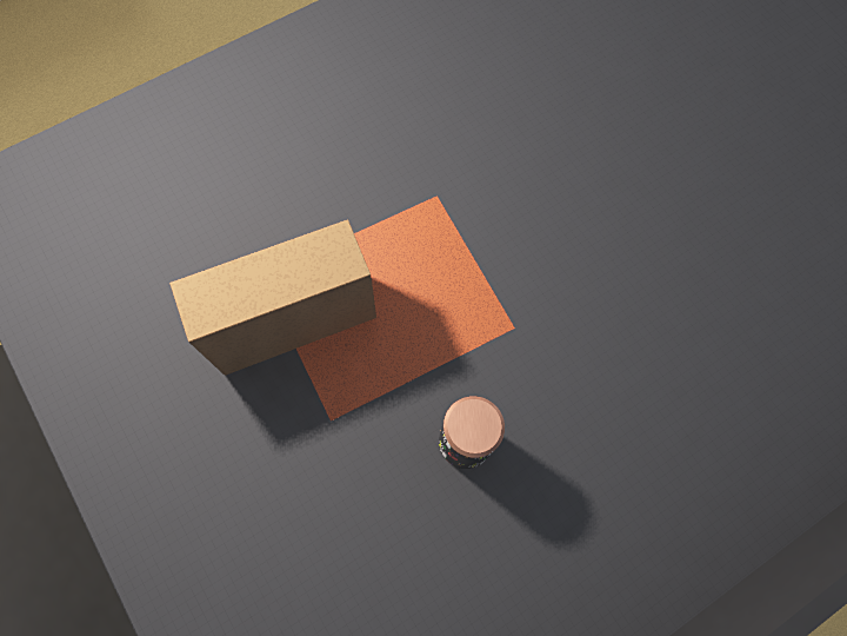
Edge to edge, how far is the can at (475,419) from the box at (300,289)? 6 in
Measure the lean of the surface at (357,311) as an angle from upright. 0 deg
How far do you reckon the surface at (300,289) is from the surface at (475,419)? 9 in
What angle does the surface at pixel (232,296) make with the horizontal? 0 deg
